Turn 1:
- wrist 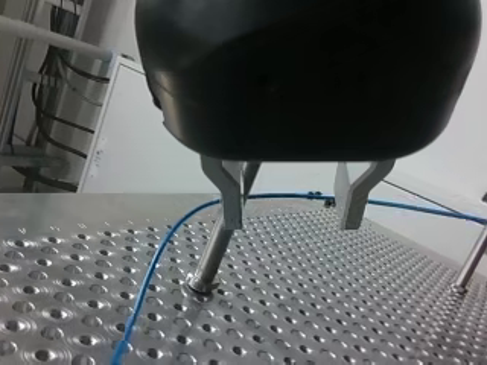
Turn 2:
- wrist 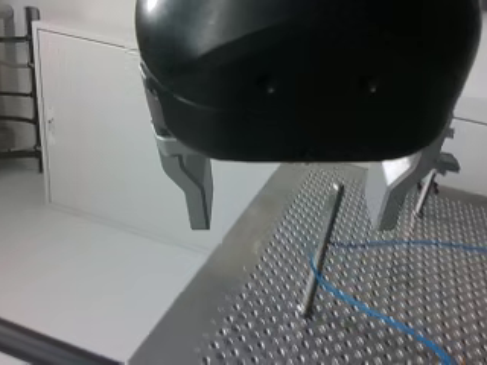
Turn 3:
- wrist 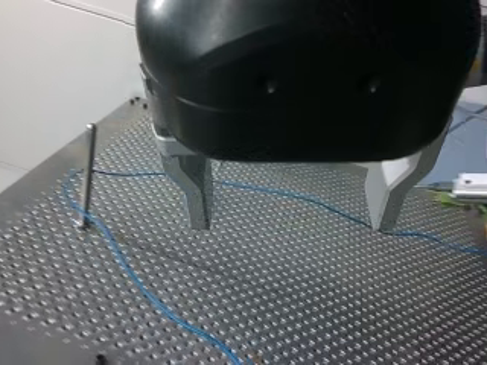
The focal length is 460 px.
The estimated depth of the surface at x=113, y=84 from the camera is 1.581 meters.
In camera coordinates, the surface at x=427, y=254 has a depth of 0.796 meters.
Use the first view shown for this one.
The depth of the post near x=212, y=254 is 0.263 meters.
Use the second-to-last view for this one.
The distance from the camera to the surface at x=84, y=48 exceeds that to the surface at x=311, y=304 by 1.057 meters.
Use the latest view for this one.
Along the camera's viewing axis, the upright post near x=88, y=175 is 0.611 meters out.
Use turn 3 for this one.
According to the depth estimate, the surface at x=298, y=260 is 0.699 meters from the camera.
